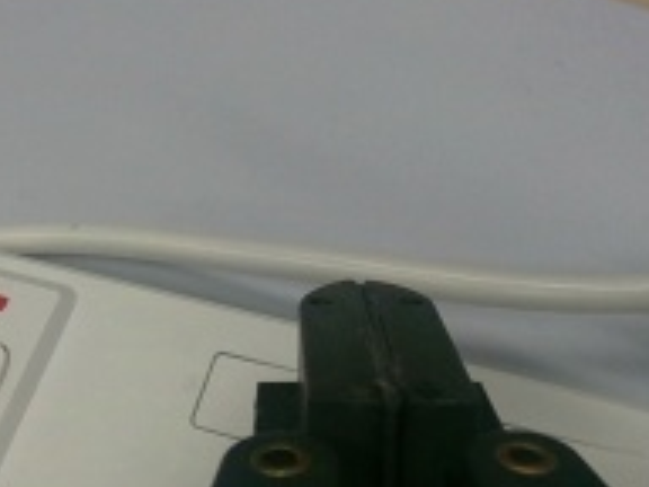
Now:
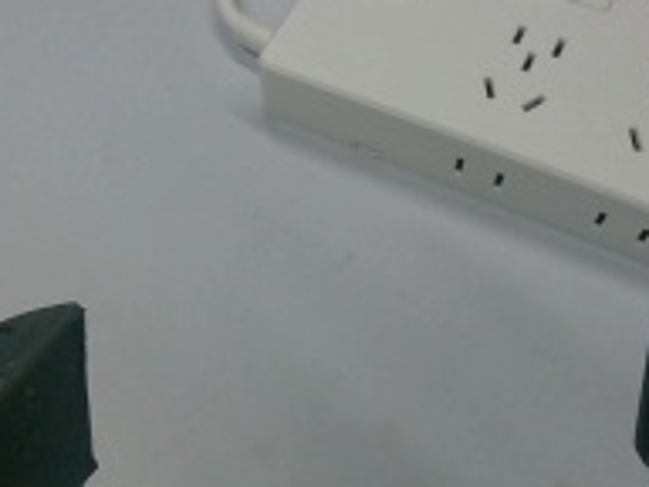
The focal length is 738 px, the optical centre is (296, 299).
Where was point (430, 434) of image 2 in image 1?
out of view
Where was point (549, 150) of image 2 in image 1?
out of view
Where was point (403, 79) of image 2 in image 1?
out of view
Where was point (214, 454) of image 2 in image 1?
out of view
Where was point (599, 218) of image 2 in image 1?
out of view
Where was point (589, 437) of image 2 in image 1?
out of view
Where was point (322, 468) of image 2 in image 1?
out of view
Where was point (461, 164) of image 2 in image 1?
out of view
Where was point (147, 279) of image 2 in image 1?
out of view
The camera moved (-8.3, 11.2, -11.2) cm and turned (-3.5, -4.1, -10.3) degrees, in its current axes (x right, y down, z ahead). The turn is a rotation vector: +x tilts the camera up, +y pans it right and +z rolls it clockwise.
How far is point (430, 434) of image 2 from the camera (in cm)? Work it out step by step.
In image 1: out of view, so can't triangulate
Depth by eye: about 20.0 cm
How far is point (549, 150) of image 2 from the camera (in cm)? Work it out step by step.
In image 1: out of view, so can't triangulate
Depth by eye: about 20.8 cm
